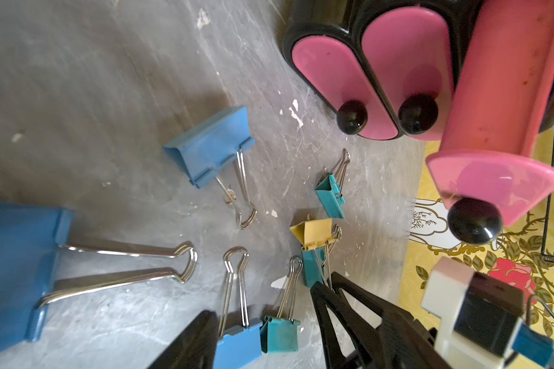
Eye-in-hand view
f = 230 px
Which vertical direction in image space decreases the gripper's distance from the teal clip at [281, 336]?
Answer:
down
Is the straight-line separation between the blue clip at [237, 347] and the gripper's fingertips more than 6 cm?
Answer:
Yep.
To keep away from the teal clip at [281, 336], should the gripper head left or head right?
Answer:
right
